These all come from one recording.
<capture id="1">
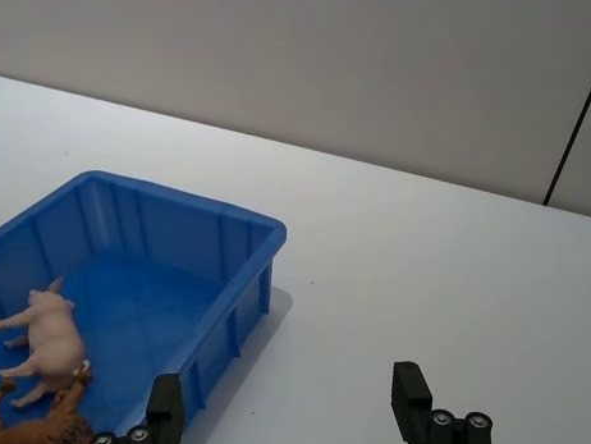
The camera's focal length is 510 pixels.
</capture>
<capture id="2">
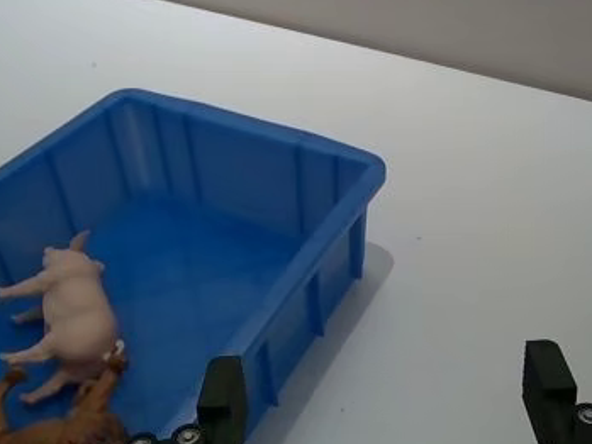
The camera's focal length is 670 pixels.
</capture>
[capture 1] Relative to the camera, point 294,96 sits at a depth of 58.4 centimetres.
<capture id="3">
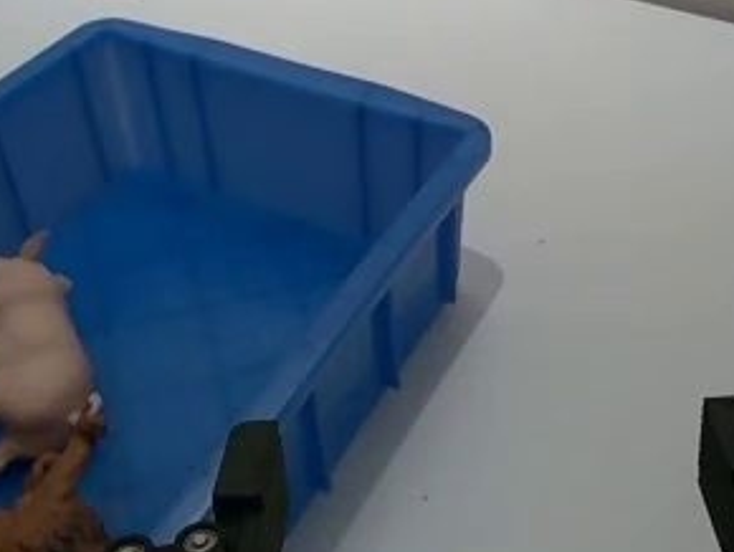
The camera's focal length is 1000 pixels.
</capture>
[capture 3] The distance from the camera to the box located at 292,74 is 37.7 centimetres.
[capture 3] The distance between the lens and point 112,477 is 33.4 centimetres.
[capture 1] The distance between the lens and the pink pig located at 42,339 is 30.7 centimetres.
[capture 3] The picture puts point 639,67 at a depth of 50.0 centimetres.
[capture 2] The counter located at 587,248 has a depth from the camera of 39.3 centimetres.
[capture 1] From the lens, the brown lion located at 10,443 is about 25.3 centimetres away.
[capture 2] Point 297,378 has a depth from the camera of 33.4 centimetres.
